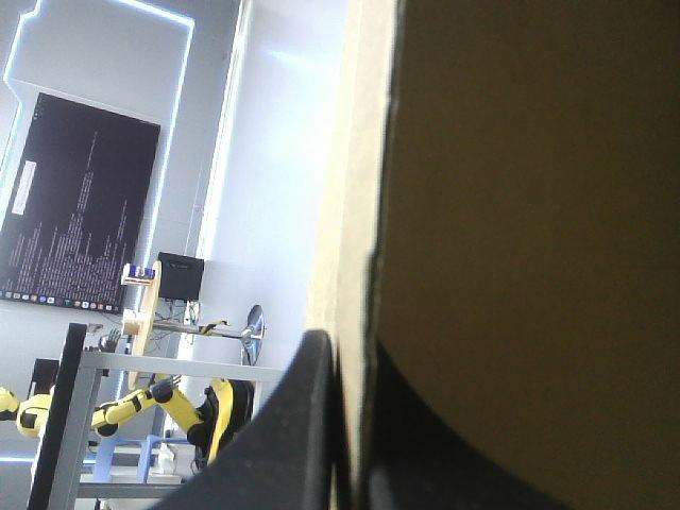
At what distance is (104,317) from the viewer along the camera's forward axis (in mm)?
3968

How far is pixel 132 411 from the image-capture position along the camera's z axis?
8.988 feet

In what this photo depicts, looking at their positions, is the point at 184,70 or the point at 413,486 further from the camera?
the point at 184,70

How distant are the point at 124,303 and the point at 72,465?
2839 millimetres

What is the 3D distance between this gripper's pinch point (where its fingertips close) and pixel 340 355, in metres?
0.02

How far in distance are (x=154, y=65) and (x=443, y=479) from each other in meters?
4.73

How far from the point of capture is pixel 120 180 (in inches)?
162.61

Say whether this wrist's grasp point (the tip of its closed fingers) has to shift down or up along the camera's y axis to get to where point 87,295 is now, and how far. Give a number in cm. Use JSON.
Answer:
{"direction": "down", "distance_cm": 46.9}

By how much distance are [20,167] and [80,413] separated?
10.401 ft

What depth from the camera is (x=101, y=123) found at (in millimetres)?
4143

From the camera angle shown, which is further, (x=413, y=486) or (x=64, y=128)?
(x=64, y=128)

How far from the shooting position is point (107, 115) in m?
4.17

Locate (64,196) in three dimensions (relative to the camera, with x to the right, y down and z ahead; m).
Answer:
(-2.041, -0.247, 3.987)

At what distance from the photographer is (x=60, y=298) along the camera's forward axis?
388.4cm

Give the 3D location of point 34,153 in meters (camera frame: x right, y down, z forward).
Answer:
(-2.247, -0.563, 3.962)

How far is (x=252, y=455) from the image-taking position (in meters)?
0.07

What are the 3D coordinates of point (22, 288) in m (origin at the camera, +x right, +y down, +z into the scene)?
(-2.244, 0.429, 3.809)

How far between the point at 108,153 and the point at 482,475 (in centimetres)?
448.6

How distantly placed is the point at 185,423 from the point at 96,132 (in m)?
2.48

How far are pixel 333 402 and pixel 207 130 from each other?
4532 mm

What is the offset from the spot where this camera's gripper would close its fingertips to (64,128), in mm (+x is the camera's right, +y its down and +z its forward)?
(-2075, -803, 3933)

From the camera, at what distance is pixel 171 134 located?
431.5 cm

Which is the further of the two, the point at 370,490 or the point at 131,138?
the point at 131,138

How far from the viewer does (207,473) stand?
0.218 ft

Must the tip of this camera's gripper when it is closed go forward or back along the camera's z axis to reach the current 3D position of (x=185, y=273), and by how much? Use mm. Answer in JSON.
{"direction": "forward", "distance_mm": 3830}
